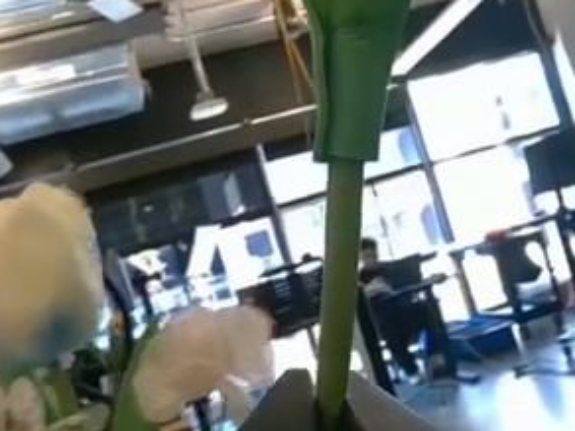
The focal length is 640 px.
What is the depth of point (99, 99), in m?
4.422
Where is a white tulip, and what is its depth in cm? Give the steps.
Location: (32, 282)
Edge pixels: (17, 197), (47, 361)
Apparent span = sqrt((47 - 17)^2 + (361 - 197)^2) = 167 px
Physical span: about 4.4 cm
Distance = focal length * physical span / apparent span = 640 * 4.4 / 167 = 16.9 cm
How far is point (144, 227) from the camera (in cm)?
486.2
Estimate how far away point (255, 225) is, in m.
4.880
